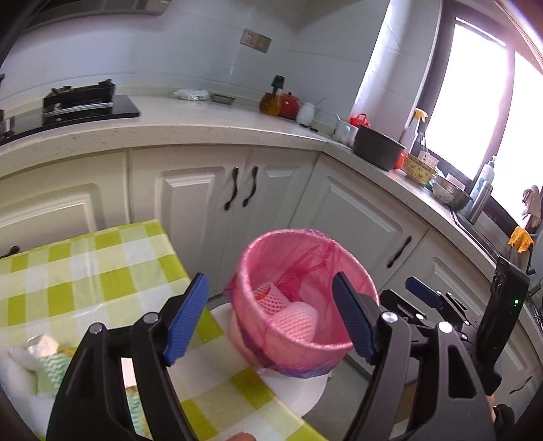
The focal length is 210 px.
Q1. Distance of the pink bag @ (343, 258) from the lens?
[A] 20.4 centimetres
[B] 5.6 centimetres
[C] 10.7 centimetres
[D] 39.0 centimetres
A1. [D]

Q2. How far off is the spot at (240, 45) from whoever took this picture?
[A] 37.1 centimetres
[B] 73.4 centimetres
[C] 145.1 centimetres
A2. [B]

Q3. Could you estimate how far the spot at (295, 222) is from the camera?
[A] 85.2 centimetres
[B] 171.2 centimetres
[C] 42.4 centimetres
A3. [A]

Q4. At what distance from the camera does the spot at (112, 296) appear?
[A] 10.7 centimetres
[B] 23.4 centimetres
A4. [B]

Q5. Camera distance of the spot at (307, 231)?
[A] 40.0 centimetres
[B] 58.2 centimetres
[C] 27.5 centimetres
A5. [A]

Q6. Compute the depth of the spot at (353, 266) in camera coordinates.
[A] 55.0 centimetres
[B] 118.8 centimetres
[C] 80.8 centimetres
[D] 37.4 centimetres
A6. [D]

